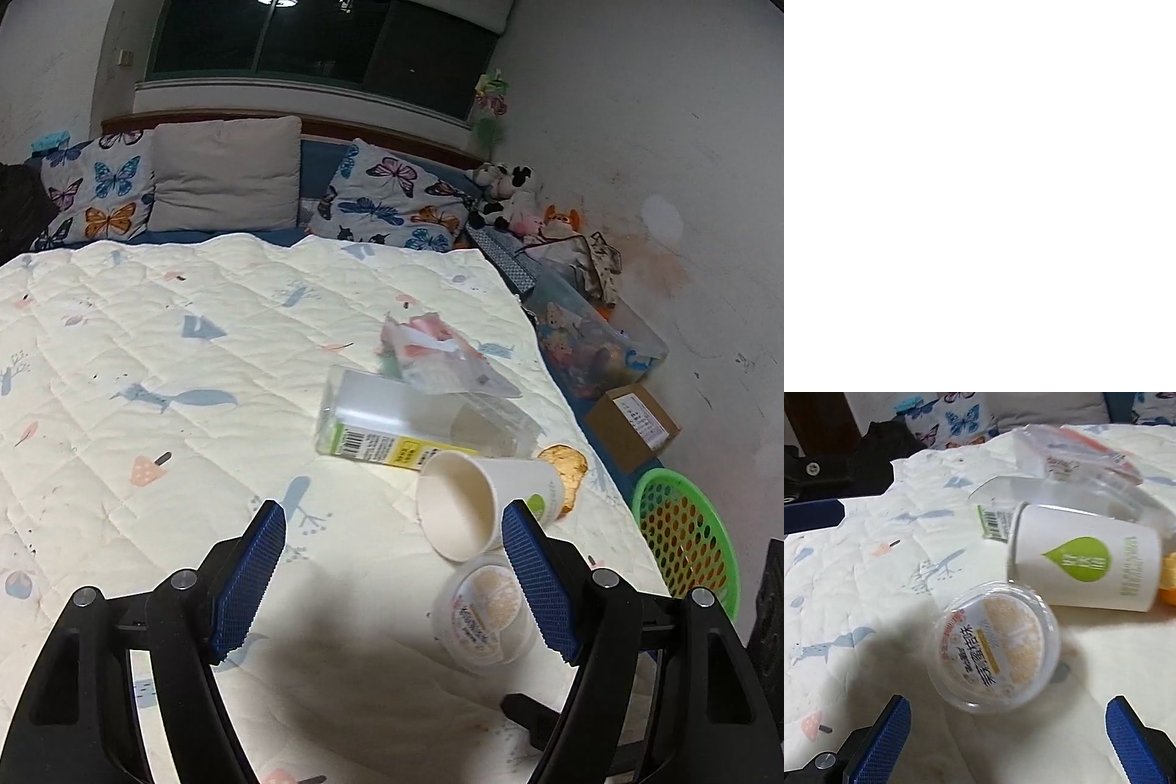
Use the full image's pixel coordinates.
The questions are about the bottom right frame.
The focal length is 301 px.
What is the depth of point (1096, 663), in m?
0.165
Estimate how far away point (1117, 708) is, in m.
0.104
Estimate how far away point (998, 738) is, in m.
0.149
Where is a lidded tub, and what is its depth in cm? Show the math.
Position in the image: (996, 647)
Opposite edges: (937, 689), (1050, 609)
Apparent span = √((1050 − 937)² + (689 − 609)²) = 138 px
True span ≈ 7.0 cm
Depth = focal length × true span / apparent span = 301 × 7.0 / 138 = 15.3 cm
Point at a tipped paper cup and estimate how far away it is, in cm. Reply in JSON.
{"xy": [1083, 562], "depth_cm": 14.9}
